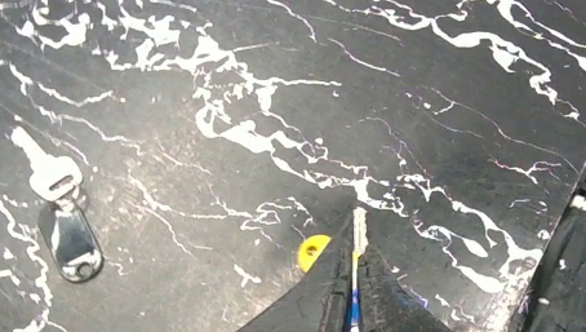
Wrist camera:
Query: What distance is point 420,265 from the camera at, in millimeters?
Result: 299 mm
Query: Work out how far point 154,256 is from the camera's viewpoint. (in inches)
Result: 12.0 in
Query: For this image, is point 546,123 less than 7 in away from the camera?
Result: no
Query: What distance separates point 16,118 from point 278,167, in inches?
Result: 6.1 in
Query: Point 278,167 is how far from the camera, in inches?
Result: 12.9 in
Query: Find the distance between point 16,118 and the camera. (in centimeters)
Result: 34.5 cm
